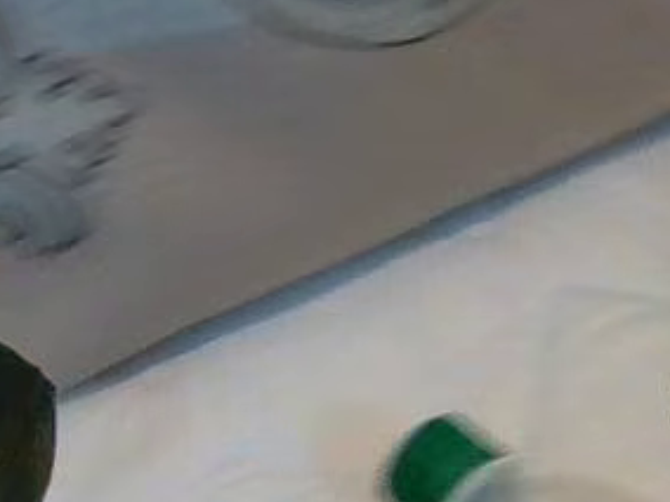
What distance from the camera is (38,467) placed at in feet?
0.306

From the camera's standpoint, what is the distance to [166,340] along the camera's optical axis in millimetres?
313

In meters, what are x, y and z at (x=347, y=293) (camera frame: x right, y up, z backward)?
(0.005, -0.015, -0.339)

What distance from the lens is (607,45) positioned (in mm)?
370

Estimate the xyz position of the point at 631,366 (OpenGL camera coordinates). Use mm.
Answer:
(101, -40, -332)

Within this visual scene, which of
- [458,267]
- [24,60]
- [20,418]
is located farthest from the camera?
[458,267]

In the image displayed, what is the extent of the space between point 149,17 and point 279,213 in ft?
0.261

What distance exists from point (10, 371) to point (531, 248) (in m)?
0.293

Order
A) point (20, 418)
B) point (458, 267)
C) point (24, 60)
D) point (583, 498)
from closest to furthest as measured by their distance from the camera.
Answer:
point (20, 418) → point (24, 60) → point (583, 498) → point (458, 267)

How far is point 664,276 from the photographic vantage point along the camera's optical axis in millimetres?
364

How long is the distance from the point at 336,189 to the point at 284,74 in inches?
1.95

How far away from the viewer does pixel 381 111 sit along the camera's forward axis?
31.2 cm

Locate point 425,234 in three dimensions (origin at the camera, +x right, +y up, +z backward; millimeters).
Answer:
(34, 6, -361)

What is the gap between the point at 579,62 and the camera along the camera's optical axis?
1.195 ft

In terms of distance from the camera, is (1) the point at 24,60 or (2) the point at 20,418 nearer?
(2) the point at 20,418

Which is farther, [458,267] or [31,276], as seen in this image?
[458,267]

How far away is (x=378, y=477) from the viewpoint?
0.293 metres

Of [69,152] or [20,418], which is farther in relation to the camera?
[69,152]

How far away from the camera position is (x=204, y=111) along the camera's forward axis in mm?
275

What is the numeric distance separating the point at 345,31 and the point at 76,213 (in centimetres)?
9.5

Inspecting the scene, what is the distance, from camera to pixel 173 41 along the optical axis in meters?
0.263

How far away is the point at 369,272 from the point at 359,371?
1.71 inches
